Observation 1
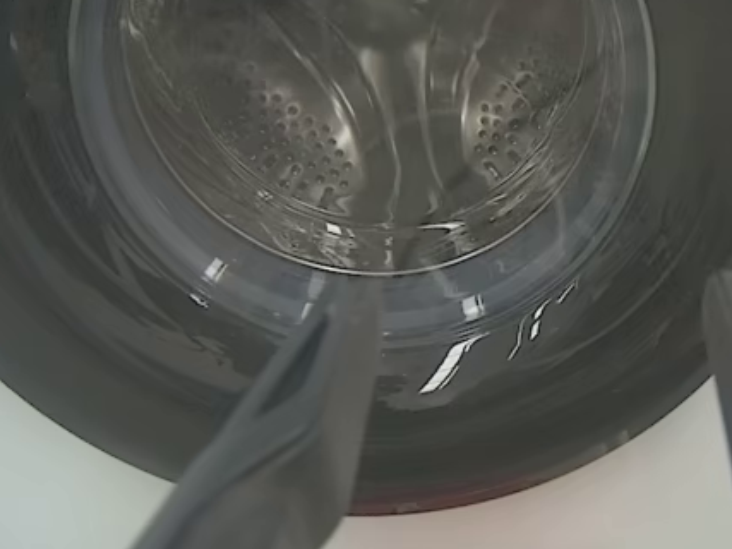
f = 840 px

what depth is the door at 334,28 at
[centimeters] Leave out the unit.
47
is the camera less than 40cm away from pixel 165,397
No
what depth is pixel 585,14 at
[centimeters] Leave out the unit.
42
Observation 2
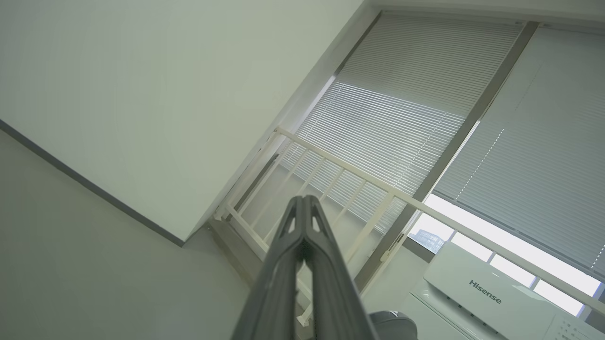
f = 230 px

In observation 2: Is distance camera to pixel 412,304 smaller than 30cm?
No
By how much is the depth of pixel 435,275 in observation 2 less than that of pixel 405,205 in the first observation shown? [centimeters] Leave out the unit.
11
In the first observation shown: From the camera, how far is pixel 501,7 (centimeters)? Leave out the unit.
44
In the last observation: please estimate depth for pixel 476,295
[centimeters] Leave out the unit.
37
